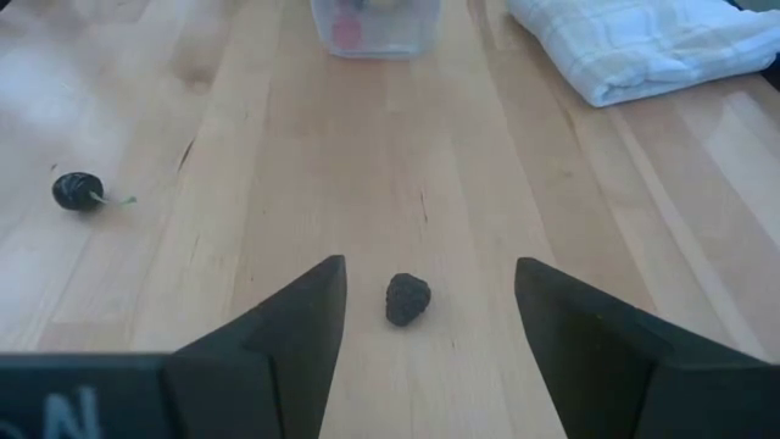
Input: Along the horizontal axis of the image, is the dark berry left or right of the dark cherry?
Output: Right
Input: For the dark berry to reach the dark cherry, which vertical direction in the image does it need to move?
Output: Up
